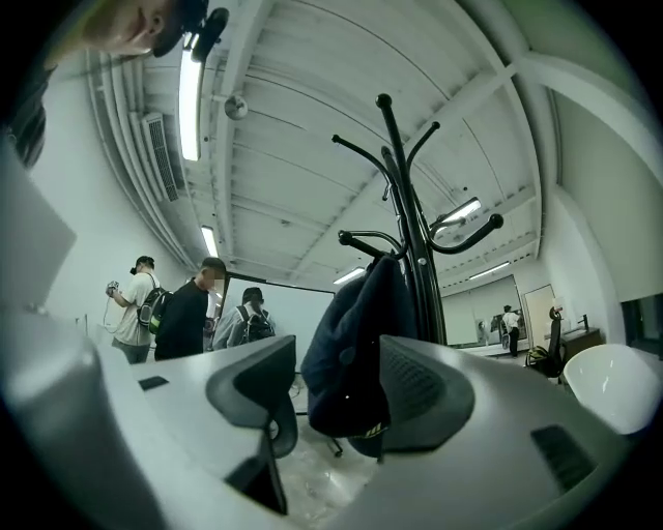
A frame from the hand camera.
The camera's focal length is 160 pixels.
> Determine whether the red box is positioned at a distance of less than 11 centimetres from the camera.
Can't see any red box
